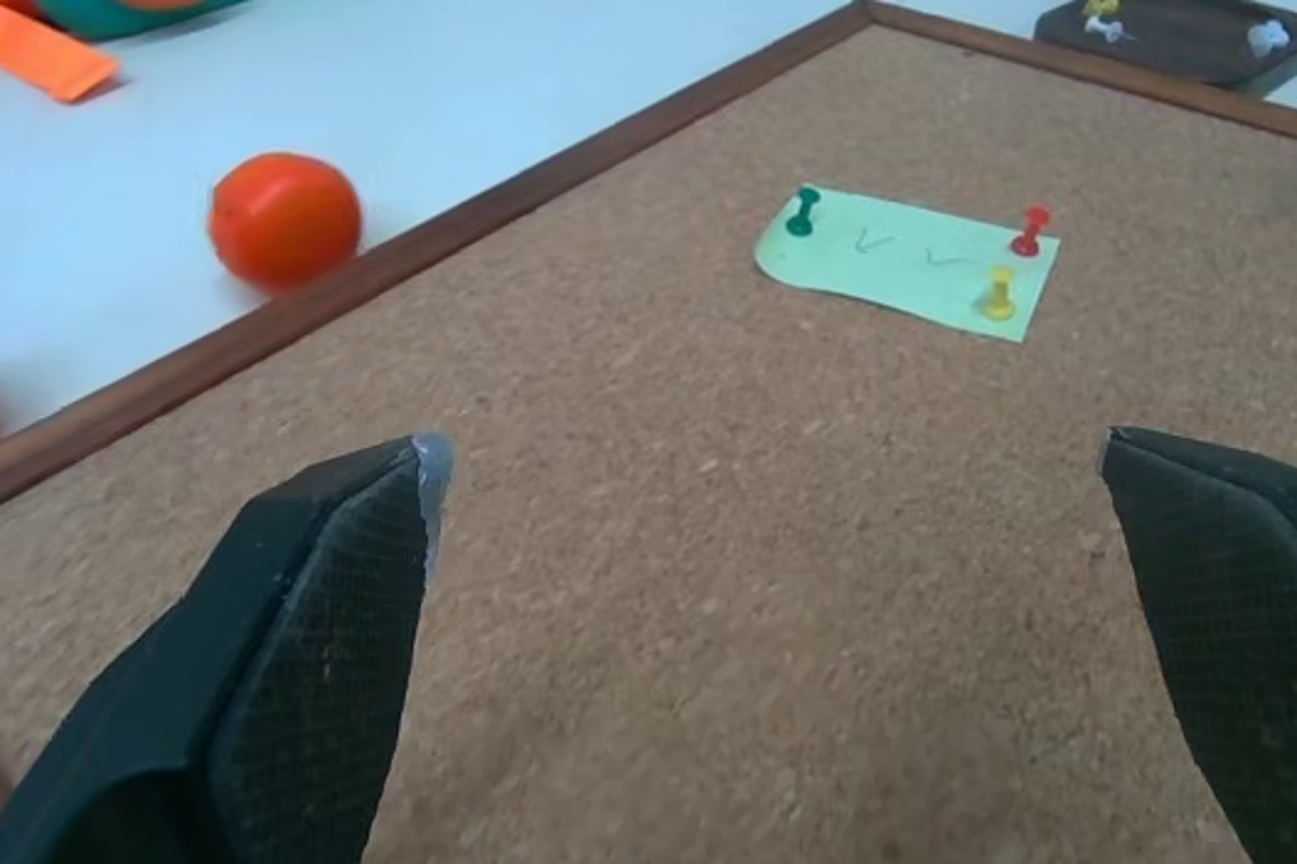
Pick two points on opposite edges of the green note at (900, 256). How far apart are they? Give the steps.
True span: about 7.6 cm
Opposite edges: (772, 224), (1042, 292)
Span in pixels = sqrt((1042 - 772)^2 + (292 - 224)^2) = 278 px
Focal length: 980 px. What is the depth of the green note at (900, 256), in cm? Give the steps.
Depth = focal length * true span / span in pixels = 980 * 7.6 / 278 = 26.8 cm
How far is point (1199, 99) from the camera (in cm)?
32.3
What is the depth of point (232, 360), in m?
0.24
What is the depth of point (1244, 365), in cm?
22.6
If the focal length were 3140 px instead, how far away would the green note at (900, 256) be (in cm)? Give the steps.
Depth = focal length * true span / span in pixels = 3140 * 7.6 / 278 = 85.8 cm
